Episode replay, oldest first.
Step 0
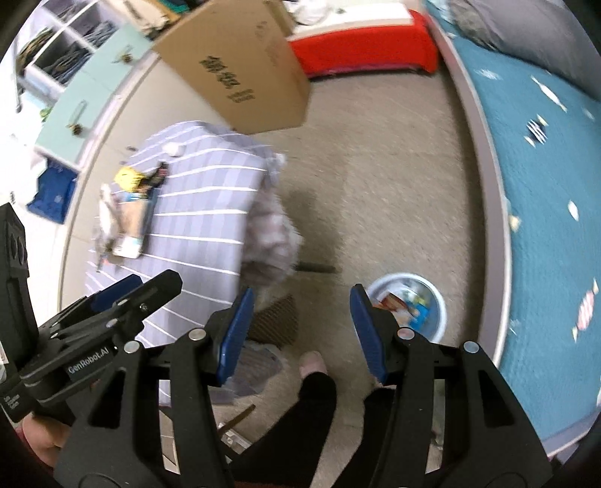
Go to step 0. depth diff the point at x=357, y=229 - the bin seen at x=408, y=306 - 0.20m
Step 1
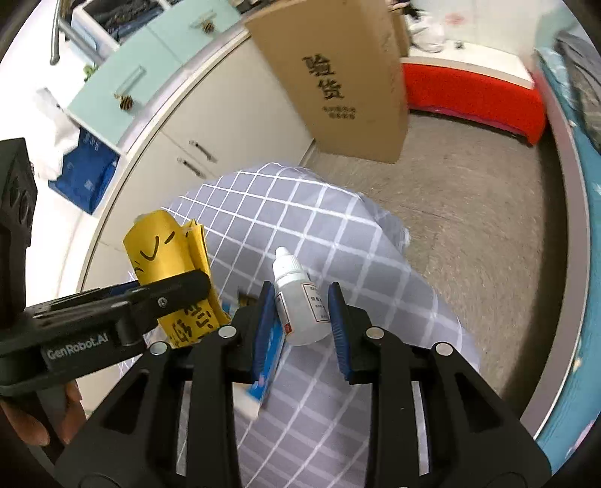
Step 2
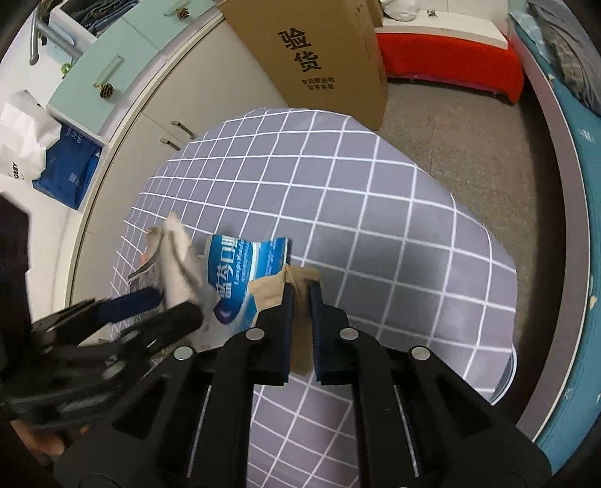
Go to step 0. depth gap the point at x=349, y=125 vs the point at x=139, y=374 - 1.04m
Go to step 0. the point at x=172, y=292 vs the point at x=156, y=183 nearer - The point at x=172, y=292
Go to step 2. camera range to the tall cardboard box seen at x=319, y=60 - 0.73m
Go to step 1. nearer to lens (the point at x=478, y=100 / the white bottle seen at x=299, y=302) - The white bottle seen at x=299, y=302
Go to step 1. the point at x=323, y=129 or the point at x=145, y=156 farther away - The point at x=323, y=129
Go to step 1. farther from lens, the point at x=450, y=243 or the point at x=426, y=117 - The point at x=426, y=117
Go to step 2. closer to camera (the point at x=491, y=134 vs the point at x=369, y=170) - The point at x=369, y=170
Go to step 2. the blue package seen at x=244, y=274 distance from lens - 0.21m
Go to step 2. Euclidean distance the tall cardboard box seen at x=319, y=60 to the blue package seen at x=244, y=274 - 0.89m
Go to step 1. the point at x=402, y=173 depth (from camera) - 1.02m
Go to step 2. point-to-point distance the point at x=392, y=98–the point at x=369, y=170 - 1.17m
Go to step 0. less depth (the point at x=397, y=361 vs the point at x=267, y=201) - The point at x=397, y=361
